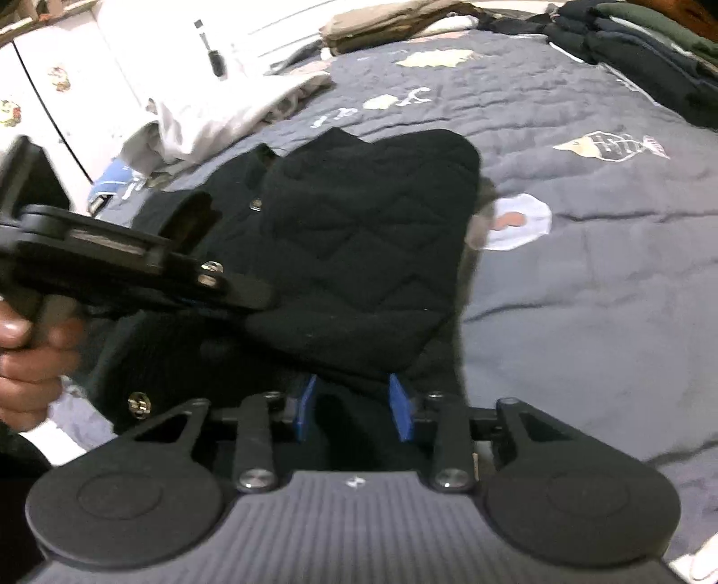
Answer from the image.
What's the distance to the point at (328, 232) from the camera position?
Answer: Roughly 7.2 in.
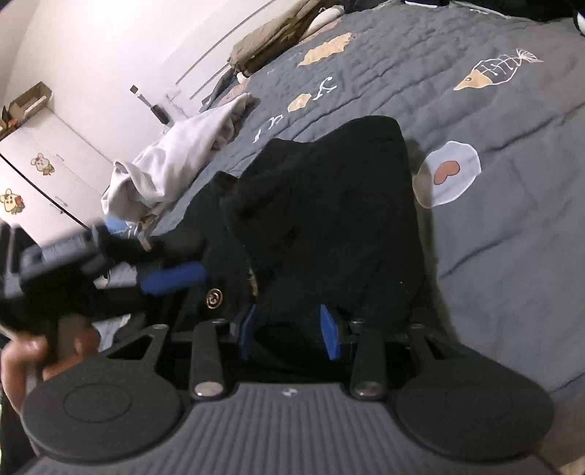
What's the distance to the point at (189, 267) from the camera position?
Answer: Roughly 8.6 in.
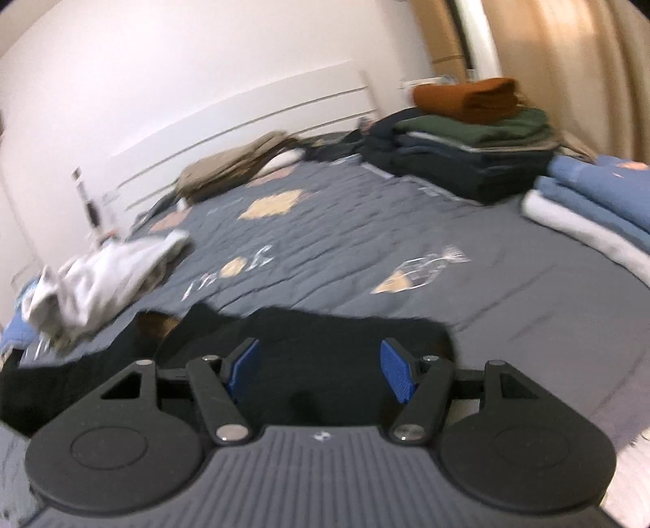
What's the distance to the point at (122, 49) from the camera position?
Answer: Roughly 47.5 in.
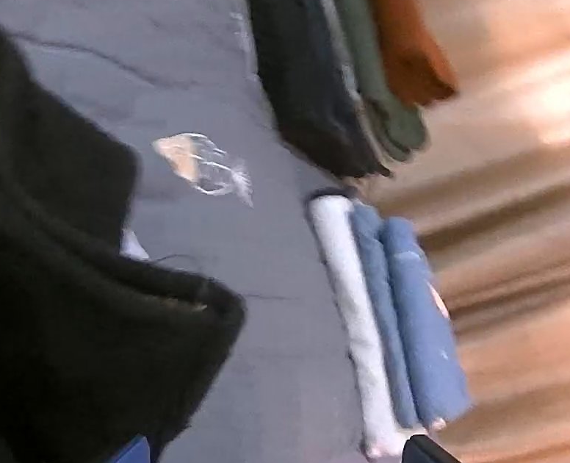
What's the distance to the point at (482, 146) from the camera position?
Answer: Roughly 57.0 in.
